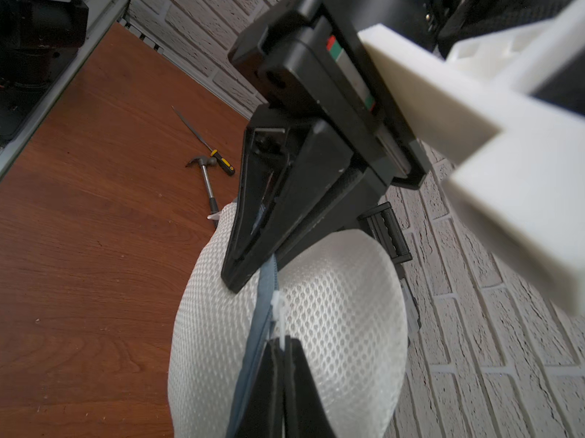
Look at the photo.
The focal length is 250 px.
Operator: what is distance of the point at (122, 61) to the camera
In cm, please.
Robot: 43.7 centimetres
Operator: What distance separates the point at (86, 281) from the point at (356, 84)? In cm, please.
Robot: 36.7 centimetres
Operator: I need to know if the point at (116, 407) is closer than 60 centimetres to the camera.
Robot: yes
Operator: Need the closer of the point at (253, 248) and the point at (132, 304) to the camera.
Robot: the point at (253, 248)
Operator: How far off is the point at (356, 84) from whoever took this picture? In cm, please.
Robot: 8.4 centimetres
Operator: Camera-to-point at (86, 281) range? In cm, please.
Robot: 29.6 centimetres
